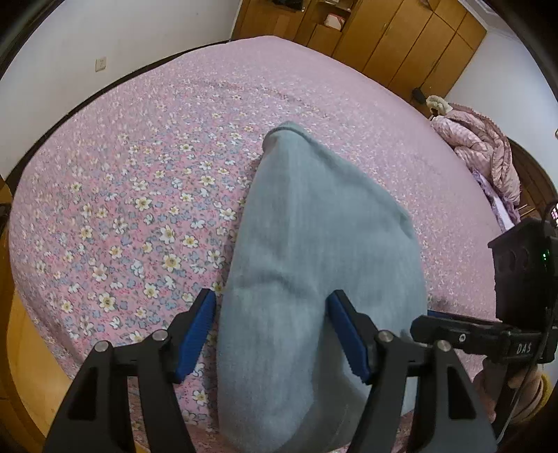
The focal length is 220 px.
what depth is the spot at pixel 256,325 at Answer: That's 8.8 centimeters.
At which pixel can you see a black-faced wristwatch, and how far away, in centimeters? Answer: I don't see any black-faced wristwatch in this image.
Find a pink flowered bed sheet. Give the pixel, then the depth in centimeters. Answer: 139,174, 14.3 centimeters
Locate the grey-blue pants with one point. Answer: 314,244
